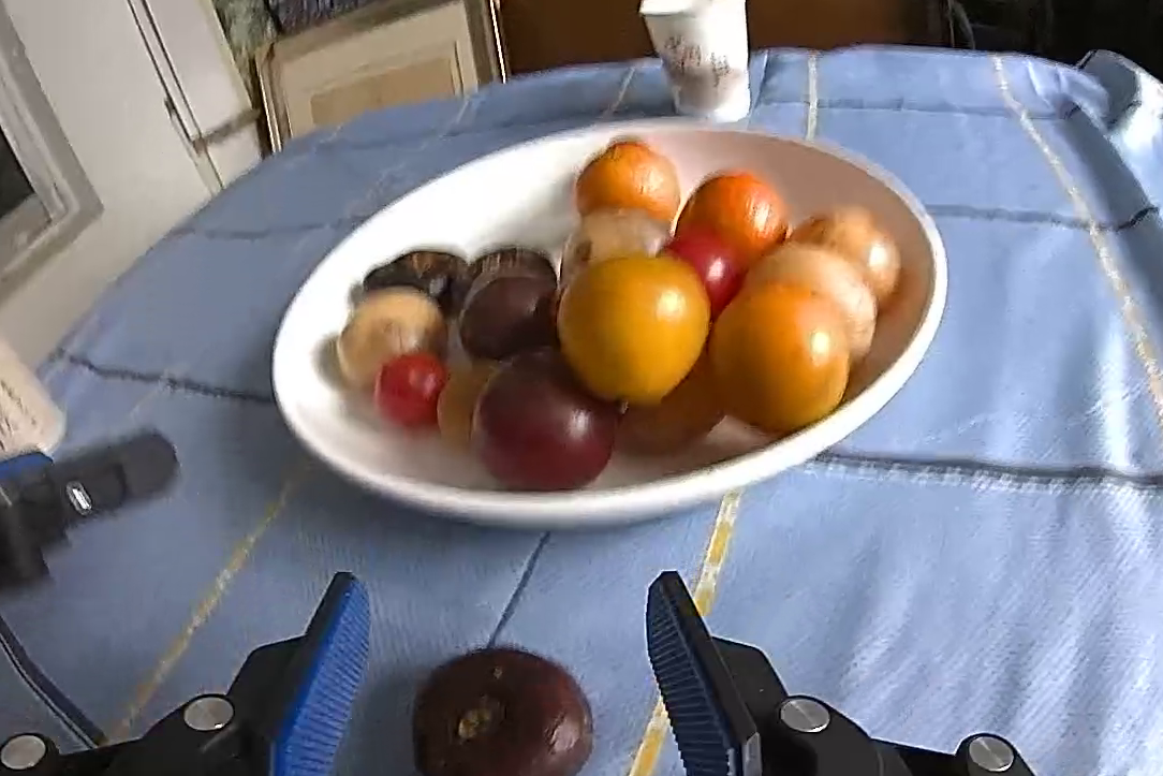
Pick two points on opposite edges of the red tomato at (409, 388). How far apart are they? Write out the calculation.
Physical size ≈ 2.5 cm
Edges: (400, 425), (418, 352)
Apparent size = √((418 − 400)² + (425 − 352)²) = 75 px
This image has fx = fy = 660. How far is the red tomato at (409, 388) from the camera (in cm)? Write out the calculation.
Distance = focal length × physical size / apparent size = 660 × 2.5 / 75 = 22.0 cm
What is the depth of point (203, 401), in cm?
31.6
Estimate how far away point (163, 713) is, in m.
0.181
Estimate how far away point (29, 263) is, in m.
1.080
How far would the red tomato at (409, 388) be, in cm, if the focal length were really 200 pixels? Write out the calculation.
Distance = focal length × physical size / apparent size = 200 × 2.5 / 75 = 6.7 cm
